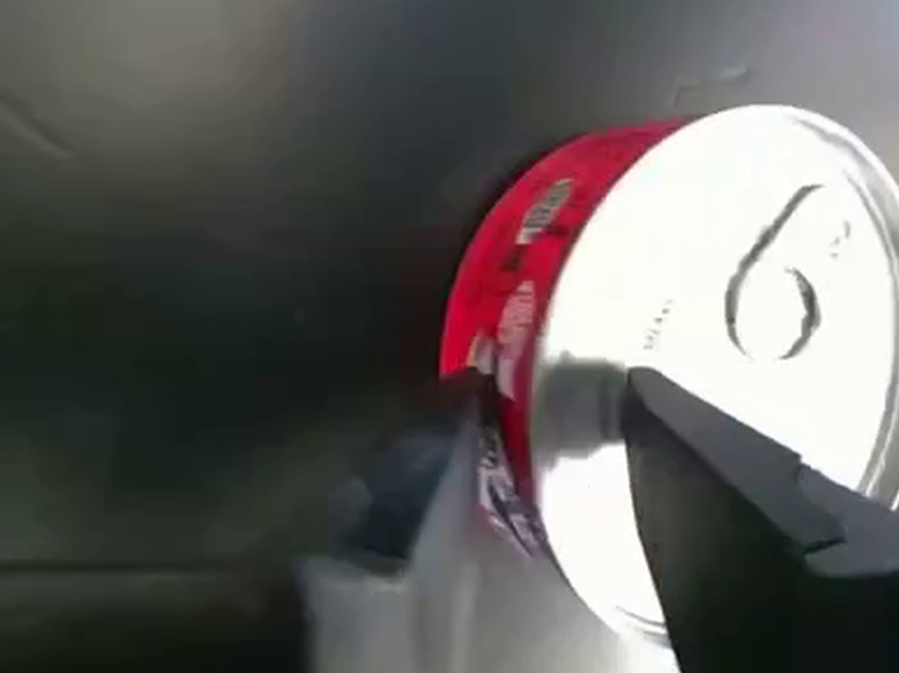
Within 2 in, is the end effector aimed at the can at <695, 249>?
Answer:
Yes
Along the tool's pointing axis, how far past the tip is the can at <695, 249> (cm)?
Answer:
0.9 cm
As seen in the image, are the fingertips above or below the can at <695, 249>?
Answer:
Below
